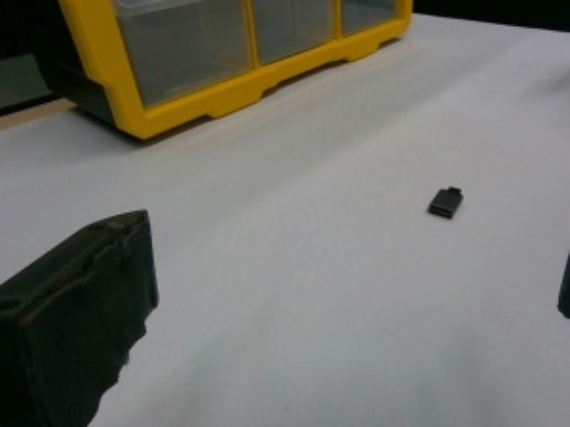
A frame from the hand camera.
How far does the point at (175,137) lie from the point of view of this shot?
About 0.34 m.
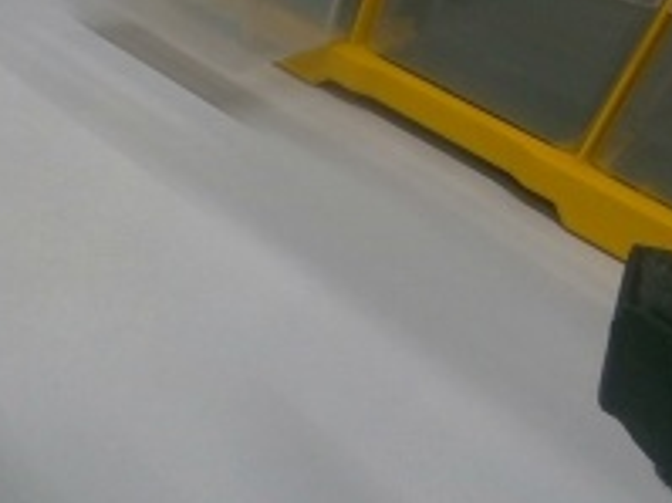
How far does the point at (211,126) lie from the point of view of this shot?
About 0.32 m.
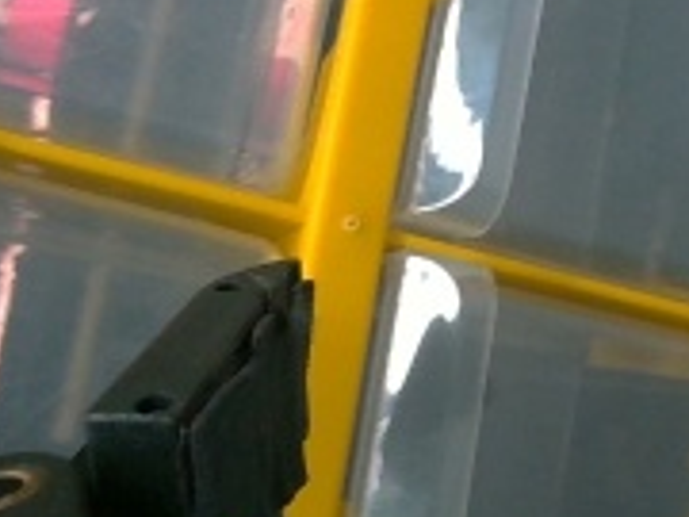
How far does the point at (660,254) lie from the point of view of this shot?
About 0.14 m.
